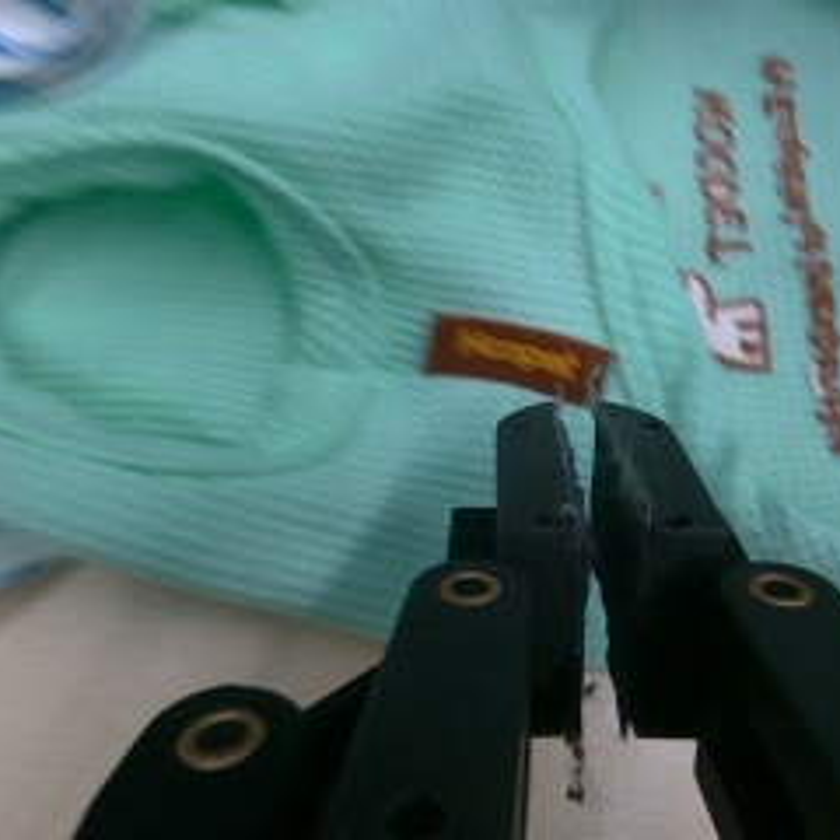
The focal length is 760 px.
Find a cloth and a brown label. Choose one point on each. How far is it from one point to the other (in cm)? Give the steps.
Cloth: pixel (117, 285), depth ~ 11.8 cm
Brown label: pixel (498, 351), depth ~ 12.1 cm
Gap in the image plane ~ 6.0 cm
Depth gap = 12.1 - 11.8 = 0.3 cm
Distance = sqrt(gap in the image plane**2 + depth gap**2) = sqrt(6.0**2 + 0.3**2) = 6.0 cm
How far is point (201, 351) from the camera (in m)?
0.114
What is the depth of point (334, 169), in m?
0.119
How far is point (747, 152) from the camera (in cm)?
16.3
